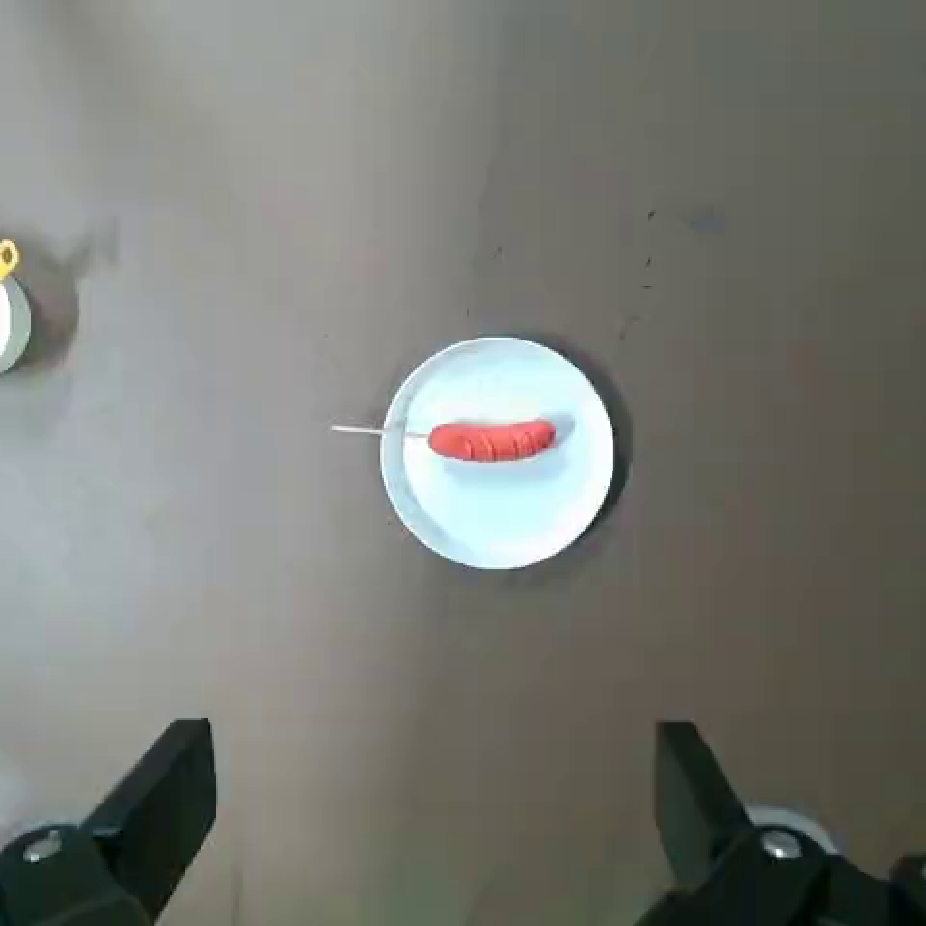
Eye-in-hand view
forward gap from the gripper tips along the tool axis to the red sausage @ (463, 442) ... 43 cm.
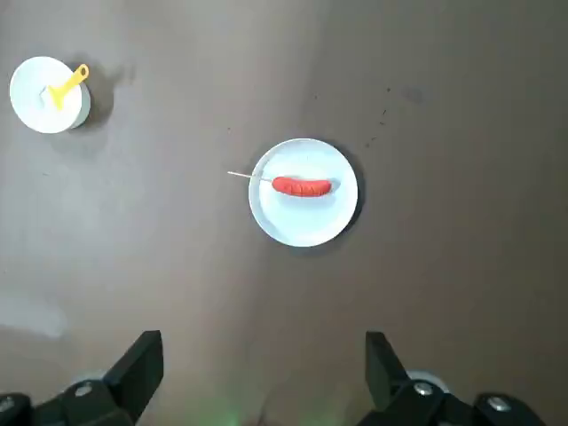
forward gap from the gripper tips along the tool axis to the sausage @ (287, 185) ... 42 cm.
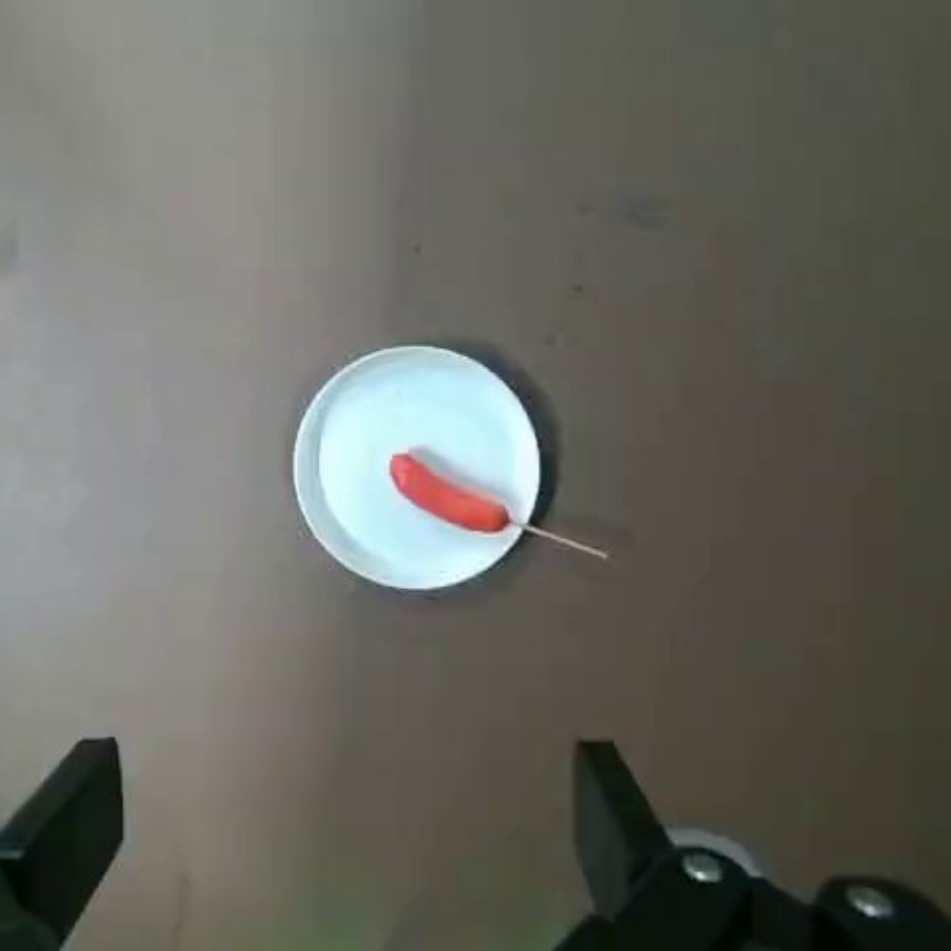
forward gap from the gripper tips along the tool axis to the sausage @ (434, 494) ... 42 cm.
